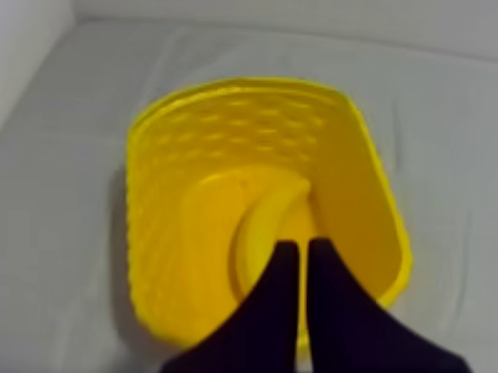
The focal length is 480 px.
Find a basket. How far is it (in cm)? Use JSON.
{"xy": [173, 180], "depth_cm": 44.4}
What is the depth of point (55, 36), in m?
0.621
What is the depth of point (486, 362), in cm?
38.5
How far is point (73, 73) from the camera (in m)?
0.583
